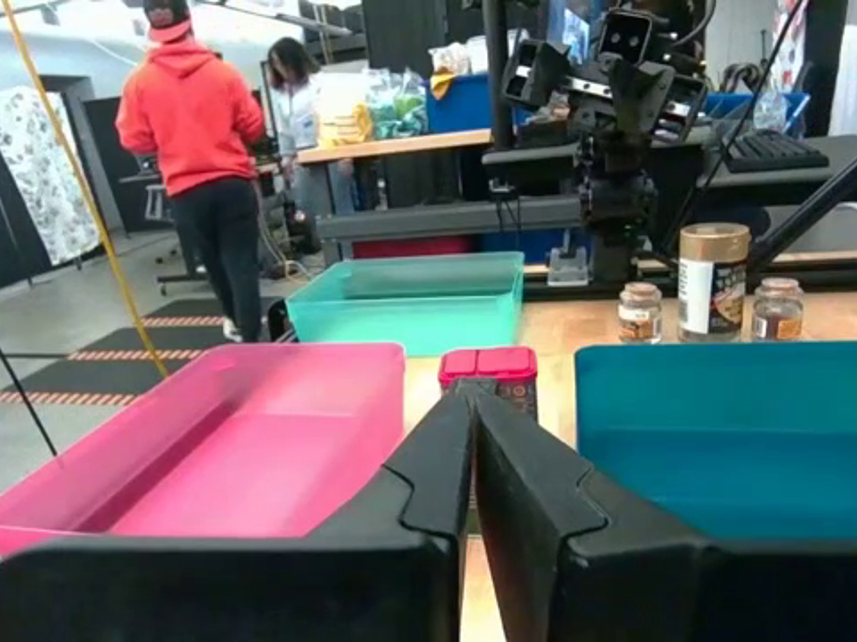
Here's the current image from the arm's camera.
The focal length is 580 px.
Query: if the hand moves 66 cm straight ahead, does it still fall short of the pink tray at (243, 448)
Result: Nope.
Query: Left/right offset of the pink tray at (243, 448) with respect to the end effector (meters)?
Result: Left by 0.153 m.
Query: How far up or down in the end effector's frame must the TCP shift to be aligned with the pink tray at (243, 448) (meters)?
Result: Down by 0.204 m.
